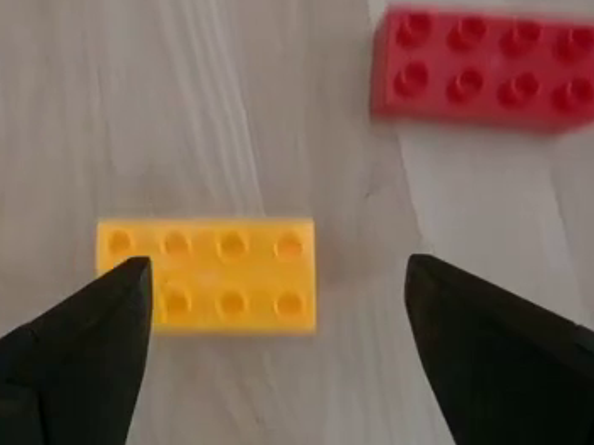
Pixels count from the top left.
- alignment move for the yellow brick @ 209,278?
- 14 millimeters to the left / 23 millimeters down.
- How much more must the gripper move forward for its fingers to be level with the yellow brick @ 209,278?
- 39 millimeters.
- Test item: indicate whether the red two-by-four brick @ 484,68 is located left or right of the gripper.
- Right.
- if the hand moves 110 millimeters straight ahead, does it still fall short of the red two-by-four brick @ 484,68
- No.
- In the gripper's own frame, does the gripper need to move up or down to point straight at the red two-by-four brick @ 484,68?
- Up.
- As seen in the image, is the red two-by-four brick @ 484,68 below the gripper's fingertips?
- No.
